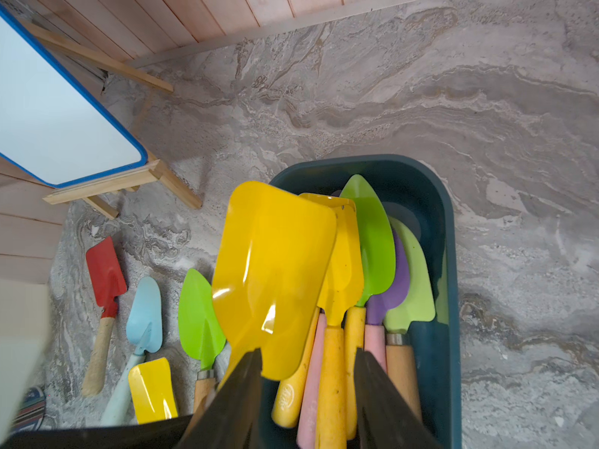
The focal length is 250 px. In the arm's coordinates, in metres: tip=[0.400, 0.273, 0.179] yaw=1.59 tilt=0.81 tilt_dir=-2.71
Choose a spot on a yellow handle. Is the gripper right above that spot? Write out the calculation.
Yellow handle: at (358, 312)
Going straight down, the gripper lands at: (373, 325)
Offset right in the image ≈ -0.012 m
Offset up in the image ≈ 0.009 m
Image right, in the arm's axes = (cos(yaw), sin(yaw)) = (cos(1.59), sin(1.59)) = (-0.019, 1.000)
Image up, in the arm's axes = (-sin(yaw), cos(yaw)) = (-1.000, -0.019)
Move = offset right × image right + offset up × image up = -0.012 × (-0.019, 1.000) + 0.009 × (-1.000, -0.019) = (-0.009, -0.012) m
Goal = tip + move = (0.400, 0.273) + (-0.009, -0.012) = (0.391, 0.261) m
Length of the move = √((-0.009)² + (-0.012)²) = 0.015 m
Lined up (within 0.02 m)? 0.015 < 0.02, so yes
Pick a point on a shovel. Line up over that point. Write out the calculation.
Shovel: at (103, 265)
Going straight down, the gripper lands at: (373, 325)
Offset right in the image ≈ -0.408 m
Offset up in the image ≈ 0.060 m
Image right, in the arm's axes = (cos(yaw), sin(yaw)) = (cos(1.59), sin(1.59)) = (-0.019, 1.000)
Image up, in the arm's axes = (-sin(yaw), cos(yaw)) = (-1.000, -0.019)
Move = offset right × image right + offset up × image up = -0.408 × (-0.019, 1.000) + 0.060 × (-1.000, -0.019) = (-0.052, -0.409) m
Goal = tip + move = (0.400, 0.273) + (-0.052, -0.409) = (0.348, -0.136) m
Length of the move = √((-0.052)² + (-0.409)²) = 0.412 m
Already lined up (within 0.02 m)? 0.412 ≥ 0.02, so no
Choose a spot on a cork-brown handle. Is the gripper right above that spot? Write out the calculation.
Cork-brown handle: at (93, 384)
Going straight down, the gripper lands at: (373, 325)
Offset right in the image ≈ -0.345 m
Offset up in the image ≈ -0.081 m
Image right, in the arm's axes = (cos(yaw), sin(yaw)) = (cos(1.59), sin(1.59)) = (-0.019, 1.000)
Image up, in the arm's axes = (-sin(yaw), cos(yaw)) = (-1.000, -0.019)
Move = offset right × image right + offset up × image up = -0.345 × (-0.019, 1.000) + (-0.081) × (-1.000, -0.019) = (0.088, -0.343) m
Goal = tip + move = (0.400, 0.273) + (0.088, -0.343) = (0.488, -0.070) m
Length of the move = √(0.088² + (-0.343)²) = 0.354 m
Lined up (within 0.02 m)? 0.354 ≥ 0.02, so no
